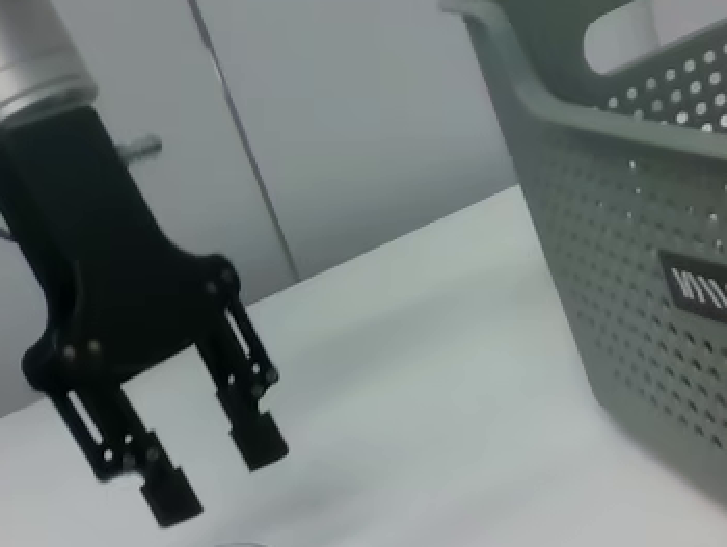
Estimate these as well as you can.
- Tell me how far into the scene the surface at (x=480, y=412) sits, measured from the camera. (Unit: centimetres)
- approx. 60.1 cm
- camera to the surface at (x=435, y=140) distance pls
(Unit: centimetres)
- approx. 96.9 cm
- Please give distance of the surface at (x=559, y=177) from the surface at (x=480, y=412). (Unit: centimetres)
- approx. 15.7 cm
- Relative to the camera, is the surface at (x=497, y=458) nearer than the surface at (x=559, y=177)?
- no
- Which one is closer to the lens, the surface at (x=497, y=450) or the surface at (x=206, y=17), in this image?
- the surface at (x=497, y=450)
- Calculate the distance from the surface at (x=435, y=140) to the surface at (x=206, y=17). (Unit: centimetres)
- approx. 19.8 cm
